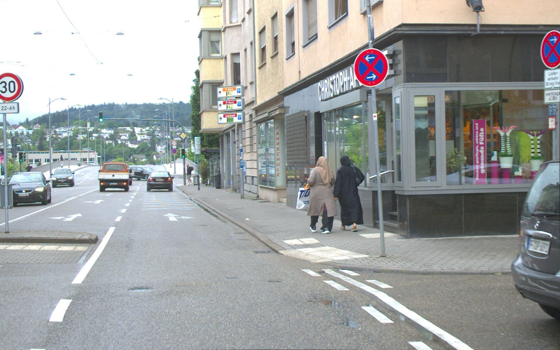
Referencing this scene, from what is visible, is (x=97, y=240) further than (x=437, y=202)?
Yes

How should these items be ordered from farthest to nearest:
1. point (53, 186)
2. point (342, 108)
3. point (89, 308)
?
point (53, 186) > point (342, 108) > point (89, 308)

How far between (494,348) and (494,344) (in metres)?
0.16

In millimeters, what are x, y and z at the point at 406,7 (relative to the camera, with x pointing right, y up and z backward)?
(2338, 2967, -18214)

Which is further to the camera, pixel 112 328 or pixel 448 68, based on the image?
pixel 448 68

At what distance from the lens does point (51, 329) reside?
9069 millimetres

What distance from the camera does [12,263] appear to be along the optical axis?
15.2m

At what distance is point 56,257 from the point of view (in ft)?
53.2

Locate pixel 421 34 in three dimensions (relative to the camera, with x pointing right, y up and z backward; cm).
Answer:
(256, 244, -1786)

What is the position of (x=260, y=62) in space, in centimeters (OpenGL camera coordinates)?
(-81, 487, -4484)

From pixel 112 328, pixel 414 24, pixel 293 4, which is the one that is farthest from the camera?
pixel 293 4

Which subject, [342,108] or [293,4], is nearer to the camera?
[342,108]

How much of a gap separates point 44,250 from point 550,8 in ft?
33.0

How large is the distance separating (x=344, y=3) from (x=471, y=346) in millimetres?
17887

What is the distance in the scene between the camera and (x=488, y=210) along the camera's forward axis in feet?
59.5

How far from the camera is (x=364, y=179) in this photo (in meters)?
20.3

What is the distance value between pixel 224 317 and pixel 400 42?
1038cm

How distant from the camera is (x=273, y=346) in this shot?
8168 mm

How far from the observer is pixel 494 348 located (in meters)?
8.07

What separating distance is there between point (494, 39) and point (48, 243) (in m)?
9.03

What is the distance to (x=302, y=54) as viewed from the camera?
102 feet

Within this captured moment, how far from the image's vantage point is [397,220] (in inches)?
810

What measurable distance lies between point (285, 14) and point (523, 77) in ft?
60.2
